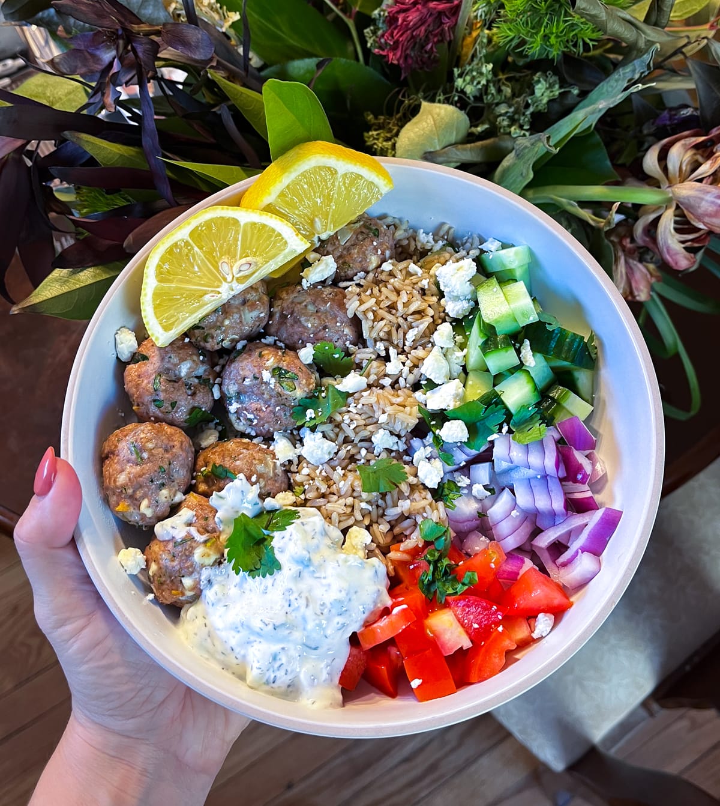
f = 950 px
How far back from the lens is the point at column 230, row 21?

15.3 inches

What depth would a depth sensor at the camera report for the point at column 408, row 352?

14.3 inches

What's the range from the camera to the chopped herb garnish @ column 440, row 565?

13.5 inches

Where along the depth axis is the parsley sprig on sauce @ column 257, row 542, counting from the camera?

13.3 inches

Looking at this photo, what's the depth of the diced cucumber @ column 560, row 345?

14.0 inches

